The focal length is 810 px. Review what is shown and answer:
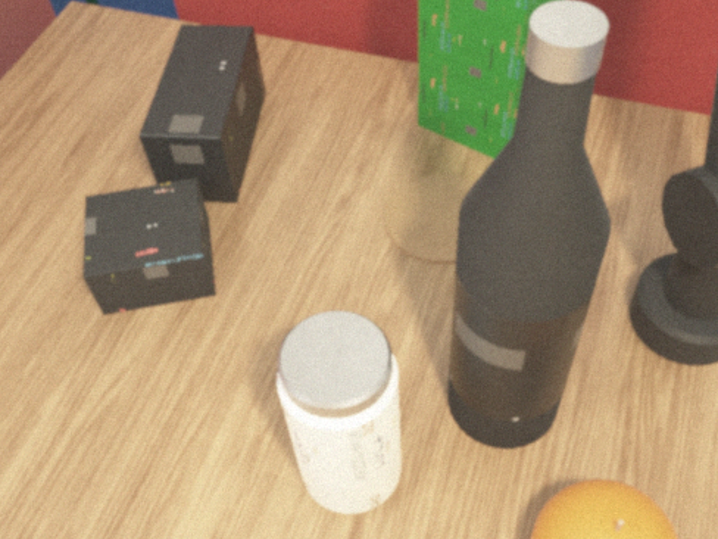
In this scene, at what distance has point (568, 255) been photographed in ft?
1.25

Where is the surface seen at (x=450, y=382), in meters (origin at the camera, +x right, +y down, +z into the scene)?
(0.060, 0.073, 0.525)

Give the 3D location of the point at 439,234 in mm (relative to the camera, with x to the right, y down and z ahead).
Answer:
(64, -27, 645)

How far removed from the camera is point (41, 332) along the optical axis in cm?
61.4

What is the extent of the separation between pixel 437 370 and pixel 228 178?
23.2cm

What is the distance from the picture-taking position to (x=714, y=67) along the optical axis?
896 mm

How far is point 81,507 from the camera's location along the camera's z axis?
0.53 metres

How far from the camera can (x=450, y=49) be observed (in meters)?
0.64

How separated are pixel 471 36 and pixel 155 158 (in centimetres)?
26.3

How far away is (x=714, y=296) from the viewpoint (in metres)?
0.52

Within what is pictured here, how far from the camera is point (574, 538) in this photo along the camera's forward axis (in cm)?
42.5

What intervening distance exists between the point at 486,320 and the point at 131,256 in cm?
28.4

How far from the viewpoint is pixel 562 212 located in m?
0.37
